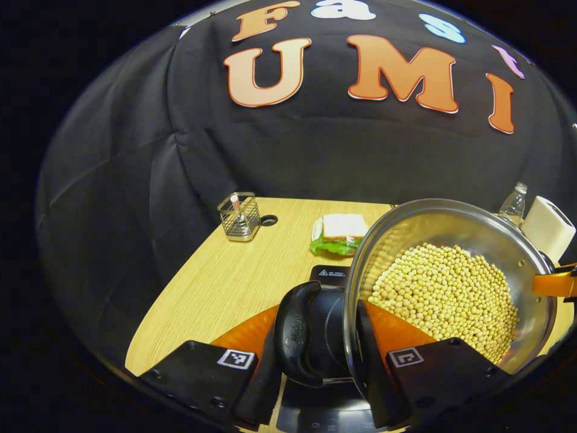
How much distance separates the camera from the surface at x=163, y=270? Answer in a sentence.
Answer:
It's 0.609 m away.
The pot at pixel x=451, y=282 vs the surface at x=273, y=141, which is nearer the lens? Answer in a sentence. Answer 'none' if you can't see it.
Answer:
That's the pot at pixel x=451, y=282.
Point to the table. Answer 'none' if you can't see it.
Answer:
x=222, y=282
